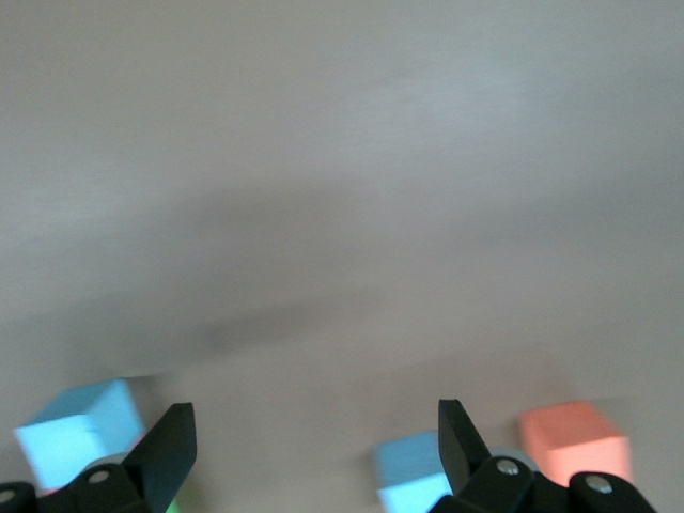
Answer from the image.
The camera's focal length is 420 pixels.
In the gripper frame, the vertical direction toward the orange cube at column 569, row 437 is down.
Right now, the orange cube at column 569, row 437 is 31.3cm from the gripper tips.
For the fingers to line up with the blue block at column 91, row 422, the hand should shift 19.7cm to the left.
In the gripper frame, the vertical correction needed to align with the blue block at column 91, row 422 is 9.6cm down.
